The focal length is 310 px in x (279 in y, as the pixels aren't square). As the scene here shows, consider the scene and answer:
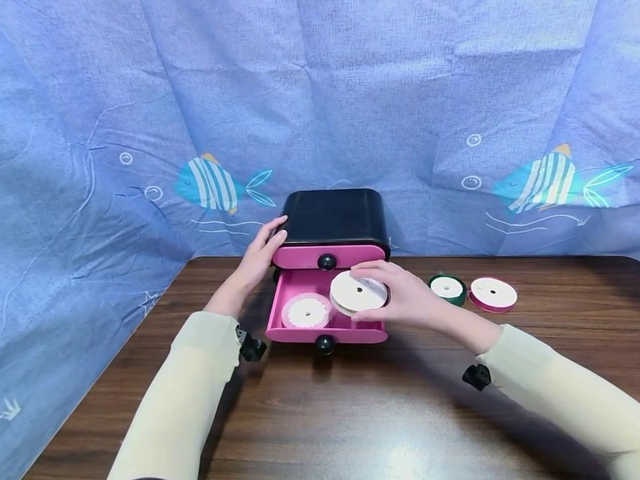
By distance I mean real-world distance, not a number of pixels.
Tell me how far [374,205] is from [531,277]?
36.7cm

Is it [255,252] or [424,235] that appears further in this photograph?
[424,235]

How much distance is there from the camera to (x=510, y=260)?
2.192 feet

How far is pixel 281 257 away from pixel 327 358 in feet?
0.646

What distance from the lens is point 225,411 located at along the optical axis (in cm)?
44.9

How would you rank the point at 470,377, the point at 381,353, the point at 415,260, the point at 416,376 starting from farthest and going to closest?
the point at 415,260 > the point at 381,353 > the point at 416,376 > the point at 470,377

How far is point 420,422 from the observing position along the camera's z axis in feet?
1.322

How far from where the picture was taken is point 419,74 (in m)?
0.421

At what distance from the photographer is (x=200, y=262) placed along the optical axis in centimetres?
75.2

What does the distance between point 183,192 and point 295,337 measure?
1.333 feet

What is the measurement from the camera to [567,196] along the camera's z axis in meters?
0.506

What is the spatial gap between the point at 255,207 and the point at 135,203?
20.9 centimetres

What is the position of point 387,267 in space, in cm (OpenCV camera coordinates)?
(9.1, 4.2, 41.1)

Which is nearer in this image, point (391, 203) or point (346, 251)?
point (346, 251)

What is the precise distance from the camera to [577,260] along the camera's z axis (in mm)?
639

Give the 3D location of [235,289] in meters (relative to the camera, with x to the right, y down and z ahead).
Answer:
(-0.120, 0.079, 0.452)

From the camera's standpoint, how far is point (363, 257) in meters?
0.478

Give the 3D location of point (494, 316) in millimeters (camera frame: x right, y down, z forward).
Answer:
(315, 153, 537)

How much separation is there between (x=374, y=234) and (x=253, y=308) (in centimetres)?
29.1

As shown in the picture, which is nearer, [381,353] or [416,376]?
[416,376]

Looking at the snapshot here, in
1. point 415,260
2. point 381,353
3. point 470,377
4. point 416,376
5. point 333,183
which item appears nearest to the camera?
point 470,377

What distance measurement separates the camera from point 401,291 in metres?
0.379

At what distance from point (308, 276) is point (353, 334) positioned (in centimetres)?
15.7
